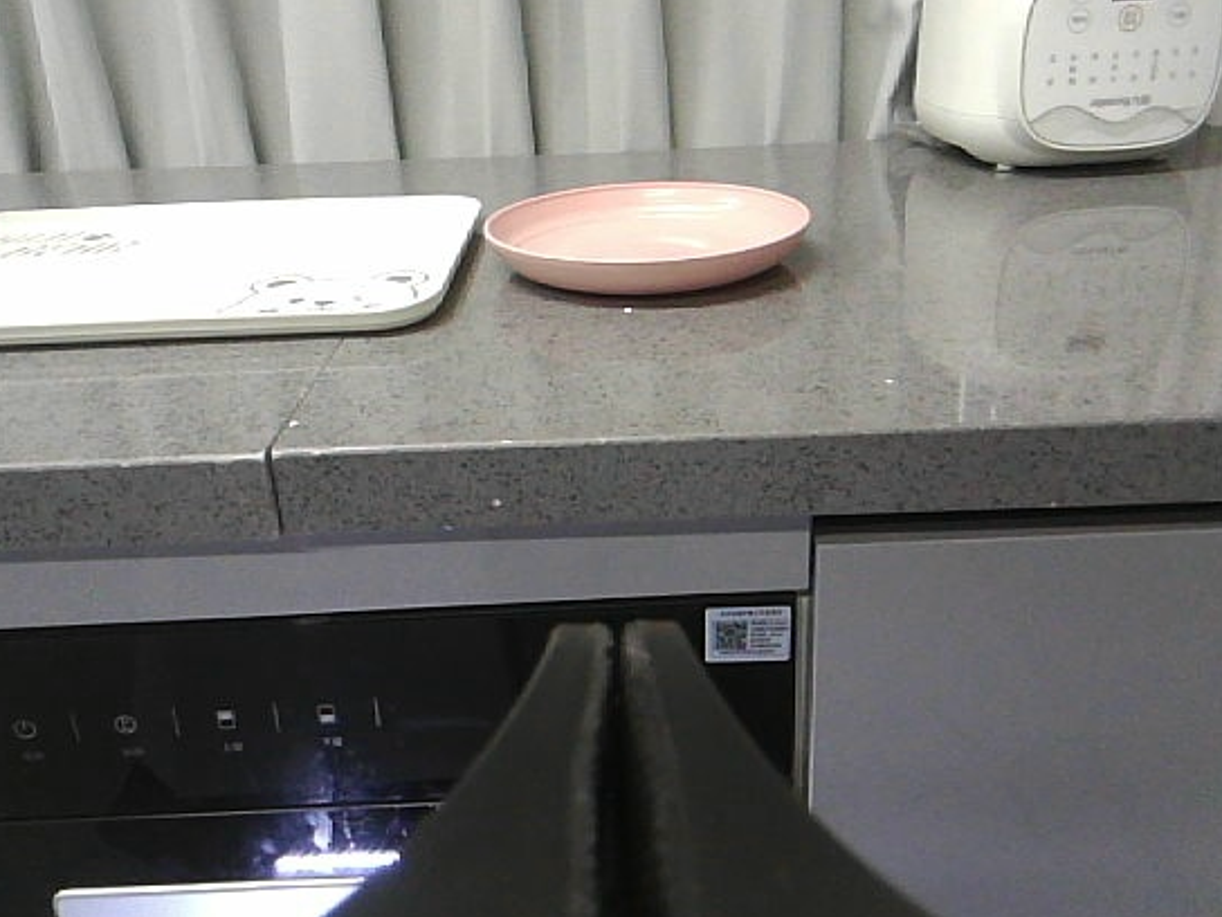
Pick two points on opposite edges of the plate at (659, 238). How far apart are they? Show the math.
Actual size ≈ 19.4 cm
Edges: (486, 238), (800, 238)
Size in pixels = 800 - 486 = 314 px
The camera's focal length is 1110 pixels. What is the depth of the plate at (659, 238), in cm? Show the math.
Depth = focal length * actual size / size in pixels = 1110 * 19.4 / 314 = 68.6 cm
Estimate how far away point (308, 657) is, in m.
0.520
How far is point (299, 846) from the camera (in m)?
0.571
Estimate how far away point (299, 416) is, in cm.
49.3
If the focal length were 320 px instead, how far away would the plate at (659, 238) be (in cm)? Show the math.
Depth = focal length * actual size / size in pixels = 320 * 19.4 / 314 = 19.8 cm
